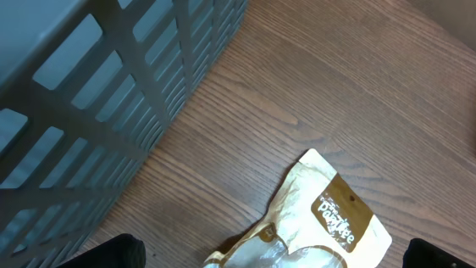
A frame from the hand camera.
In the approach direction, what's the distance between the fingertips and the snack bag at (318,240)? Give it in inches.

Close to 6.0 in.

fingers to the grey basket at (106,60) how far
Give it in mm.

Around 97 mm to the grey basket at (106,60).

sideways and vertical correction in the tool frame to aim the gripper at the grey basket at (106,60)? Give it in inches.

Go 2.6 in to the left and 2.3 in up.

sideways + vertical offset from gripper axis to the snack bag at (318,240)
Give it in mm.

The sideways and vertical offset from the gripper's axis to the snack bag at (318,240) is 51 mm to the right and 141 mm down.

